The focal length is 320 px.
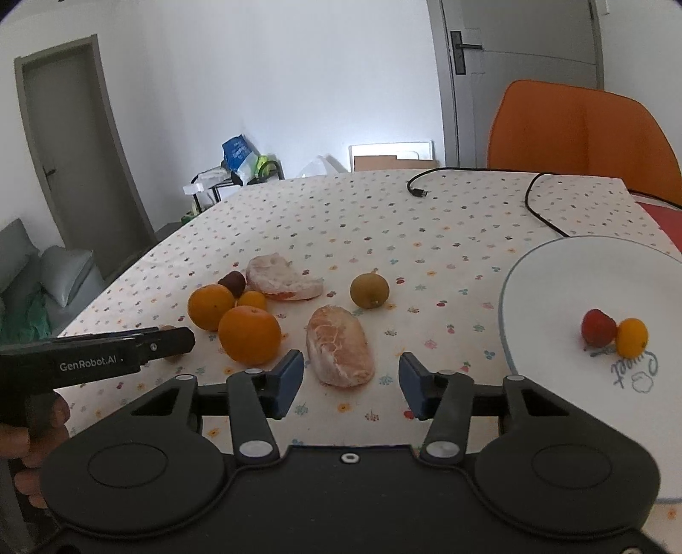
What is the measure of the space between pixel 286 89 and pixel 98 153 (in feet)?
5.39

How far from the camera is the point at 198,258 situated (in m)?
0.36

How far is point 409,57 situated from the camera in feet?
4.19

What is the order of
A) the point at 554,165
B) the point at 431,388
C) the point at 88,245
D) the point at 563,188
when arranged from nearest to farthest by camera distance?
the point at 431,388, the point at 563,188, the point at 554,165, the point at 88,245

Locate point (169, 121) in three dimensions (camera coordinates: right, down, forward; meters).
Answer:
(-1.350, -1.192, 1.862)

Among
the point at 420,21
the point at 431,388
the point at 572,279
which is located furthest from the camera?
the point at 420,21

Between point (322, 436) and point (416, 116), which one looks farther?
point (416, 116)

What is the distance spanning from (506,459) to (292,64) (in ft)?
6.30

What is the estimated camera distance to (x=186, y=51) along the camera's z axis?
4.933 feet

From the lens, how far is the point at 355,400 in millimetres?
171

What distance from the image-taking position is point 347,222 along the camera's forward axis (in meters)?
0.36

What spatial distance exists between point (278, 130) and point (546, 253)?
1.87 meters

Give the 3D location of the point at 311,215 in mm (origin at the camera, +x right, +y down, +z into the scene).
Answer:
(-50, -83, 394)

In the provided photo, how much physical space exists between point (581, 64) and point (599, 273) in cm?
160.8

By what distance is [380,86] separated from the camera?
1418 millimetres

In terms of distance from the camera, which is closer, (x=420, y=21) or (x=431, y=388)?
(x=431, y=388)

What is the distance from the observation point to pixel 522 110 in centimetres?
50.7

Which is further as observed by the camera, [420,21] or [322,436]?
[420,21]

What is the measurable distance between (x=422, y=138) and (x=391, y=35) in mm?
591

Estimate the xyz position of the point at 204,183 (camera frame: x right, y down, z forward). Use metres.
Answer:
(-0.952, -0.637, 1.849)

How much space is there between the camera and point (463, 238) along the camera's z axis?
292mm

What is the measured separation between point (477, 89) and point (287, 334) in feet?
5.15

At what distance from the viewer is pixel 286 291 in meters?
0.25
